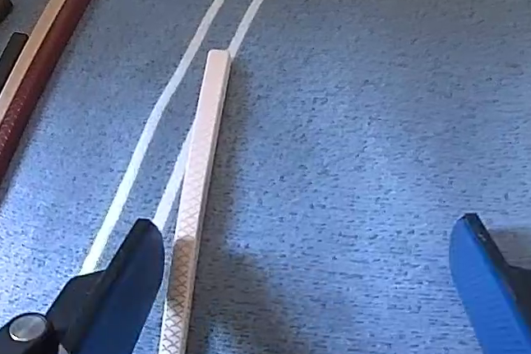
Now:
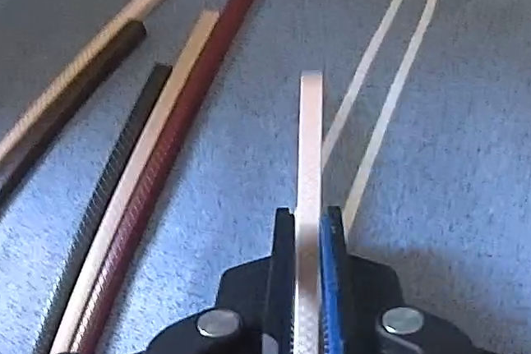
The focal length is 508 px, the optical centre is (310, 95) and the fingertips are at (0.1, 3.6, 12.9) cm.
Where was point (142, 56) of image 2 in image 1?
[7, 28]
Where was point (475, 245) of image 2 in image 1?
[307, 197]
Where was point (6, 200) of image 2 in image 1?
out of view
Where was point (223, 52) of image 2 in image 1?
[77, 19]
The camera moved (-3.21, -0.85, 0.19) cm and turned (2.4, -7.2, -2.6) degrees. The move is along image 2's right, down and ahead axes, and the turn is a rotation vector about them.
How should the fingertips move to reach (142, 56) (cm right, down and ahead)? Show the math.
Same point in image 1: (7, 28)
Lens distortion: too large to triangulate
Depth ≈ 18.7 cm
Right of the camera ≈ -6.4 cm
Down from the camera ≈ -1.5 cm
From the fingertips = (right, down, depth) − fingertips = (-6.4, -1.5, 18.7) − (0.1, 3.6, 12.9) = (-6.5, -5.1, 5.8) cm
Would the fingertips close on that exact spot? no
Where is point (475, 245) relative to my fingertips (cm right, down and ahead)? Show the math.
Same point in image 1: (307, 197)
Lens distortion: too large to triangulate
Depth ≈ 13.4 cm
Right of the camera ≈ 4.7 cm
Down from the camera ≈ 4.3 cm
From the fingertips = (right, down, depth) − fingertips = (4.7, 4.3, 13.4) − (0.1, 3.6, 12.9) = (4.6, 0.7, 0.5) cm
Would the fingertips close on that exact spot? maybe
